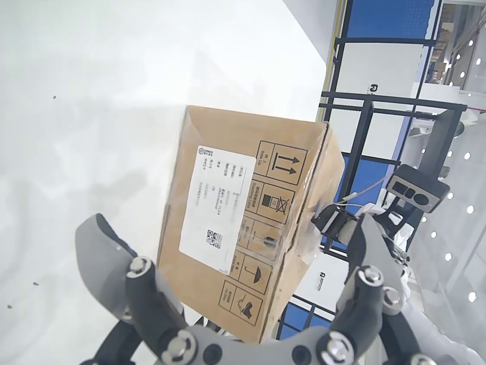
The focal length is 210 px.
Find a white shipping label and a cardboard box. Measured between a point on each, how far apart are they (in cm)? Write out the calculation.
White shipping label: pixel (221, 177), depth ≈ 21.3 cm
Cardboard box: pixel (240, 241), depth ≈ 21.5 cm
Gap across the image ≈ 6.8 cm
Depth gap = 21.5 - 21.3 = 0.2 cm
Straight-line distance = sqrt(gap across the image^2 + depth gap^2) = sqrt(6.8^2 + 0.2^2) = 6.8 cm
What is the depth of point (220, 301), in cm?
23.7
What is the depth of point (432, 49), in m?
2.098
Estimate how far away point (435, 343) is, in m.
0.489
